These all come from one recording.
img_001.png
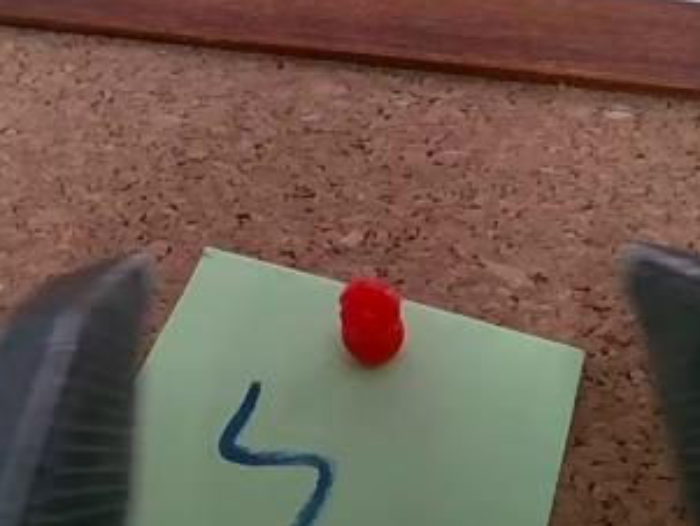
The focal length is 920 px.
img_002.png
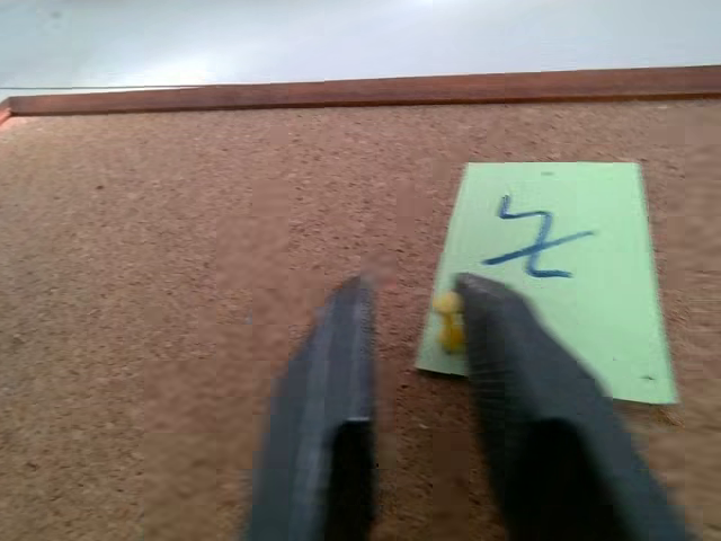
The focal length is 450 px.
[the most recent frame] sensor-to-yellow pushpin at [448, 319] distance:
10.2 cm.
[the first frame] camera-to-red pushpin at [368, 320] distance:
11.1 cm.
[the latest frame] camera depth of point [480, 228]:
12.9 cm.
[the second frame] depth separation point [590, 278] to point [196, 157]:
7.4 cm.
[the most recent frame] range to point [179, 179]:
17.7 cm.
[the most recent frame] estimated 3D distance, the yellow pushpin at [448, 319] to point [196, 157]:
13.5 cm.
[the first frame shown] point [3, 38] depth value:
14.6 cm.
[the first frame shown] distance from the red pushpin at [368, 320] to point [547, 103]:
4.8 cm.
